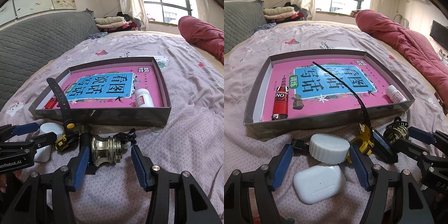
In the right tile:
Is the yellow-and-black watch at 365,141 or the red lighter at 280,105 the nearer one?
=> the yellow-and-black watch
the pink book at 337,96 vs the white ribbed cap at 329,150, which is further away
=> the pink book
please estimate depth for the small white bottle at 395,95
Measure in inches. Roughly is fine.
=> 7in
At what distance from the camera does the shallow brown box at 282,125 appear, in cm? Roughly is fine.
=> 12cm
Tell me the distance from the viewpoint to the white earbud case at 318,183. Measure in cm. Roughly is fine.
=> 10cm
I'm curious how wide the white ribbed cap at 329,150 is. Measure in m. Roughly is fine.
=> 0.05m
